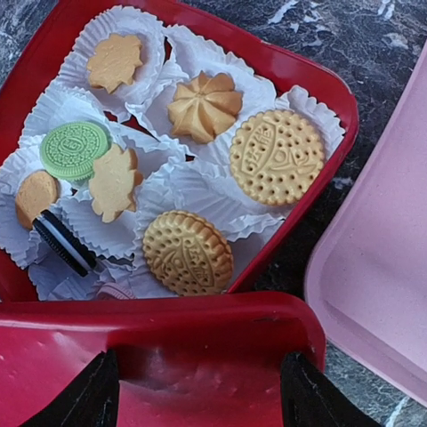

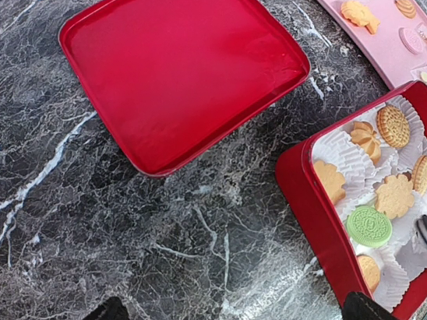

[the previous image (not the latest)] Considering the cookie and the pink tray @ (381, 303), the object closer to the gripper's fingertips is the cookie.
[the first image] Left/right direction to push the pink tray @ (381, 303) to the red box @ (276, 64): left.
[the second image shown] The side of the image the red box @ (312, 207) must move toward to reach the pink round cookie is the right.
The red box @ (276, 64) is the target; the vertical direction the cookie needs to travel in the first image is up.
